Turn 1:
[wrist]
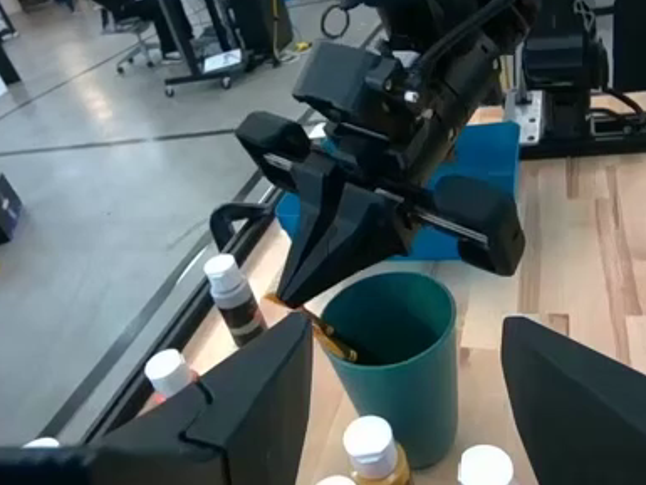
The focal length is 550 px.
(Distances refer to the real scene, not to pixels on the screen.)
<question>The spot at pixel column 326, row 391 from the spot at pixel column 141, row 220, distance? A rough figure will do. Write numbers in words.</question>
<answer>Two thousand five hundred twenty millimetres.</answer>
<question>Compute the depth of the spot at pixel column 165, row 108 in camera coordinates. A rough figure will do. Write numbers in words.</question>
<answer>Four thousand one hundred eighty-eight millimetres.</answer>
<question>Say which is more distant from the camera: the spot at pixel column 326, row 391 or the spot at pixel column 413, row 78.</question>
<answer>The spot at pixel column 326, row 391.</answer>
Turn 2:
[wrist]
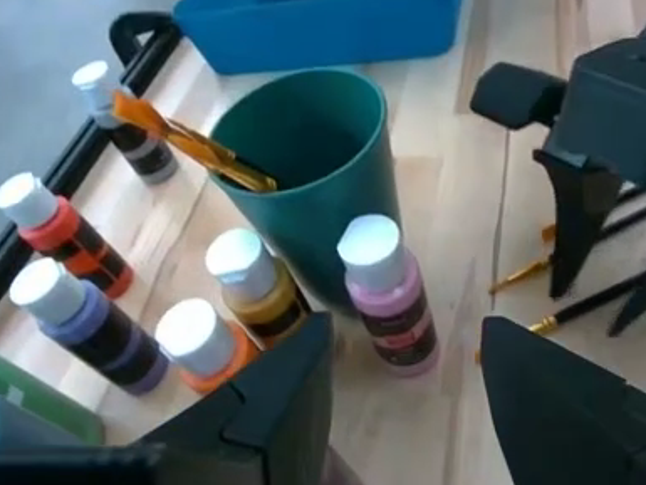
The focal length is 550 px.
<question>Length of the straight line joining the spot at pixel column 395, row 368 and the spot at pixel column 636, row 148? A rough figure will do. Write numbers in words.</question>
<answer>One hundred fifty-nine millimetres.</answer>
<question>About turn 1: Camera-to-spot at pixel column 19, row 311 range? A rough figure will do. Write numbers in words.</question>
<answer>Two thousand four hundred fourteen millimetres.</answer>
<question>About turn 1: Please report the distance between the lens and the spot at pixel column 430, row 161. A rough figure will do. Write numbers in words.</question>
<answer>Three hundred eleven millimetres.</answer>
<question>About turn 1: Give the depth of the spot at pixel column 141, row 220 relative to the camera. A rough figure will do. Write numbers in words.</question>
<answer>Two thousand seven hundred ninety-five millimetres.</answer>
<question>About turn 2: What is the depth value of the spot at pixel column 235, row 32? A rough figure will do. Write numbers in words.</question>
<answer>Four hundred eighty-three millimetres.</answer>
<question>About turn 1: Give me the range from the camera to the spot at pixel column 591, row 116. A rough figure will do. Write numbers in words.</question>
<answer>Six hundred forty-four millimetres.</answer>
